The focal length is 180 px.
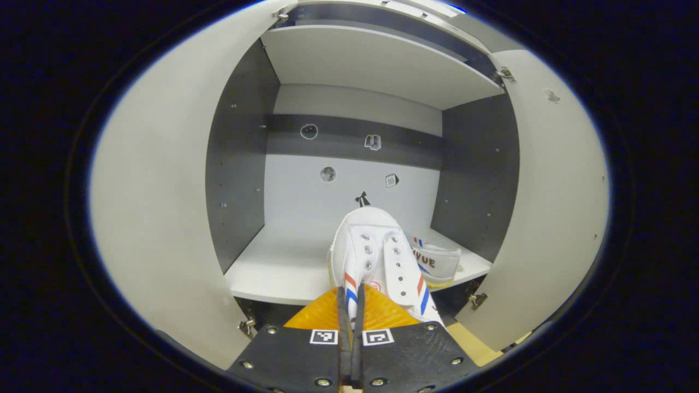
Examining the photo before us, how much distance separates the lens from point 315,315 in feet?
0.26

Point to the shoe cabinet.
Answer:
[241, 164]
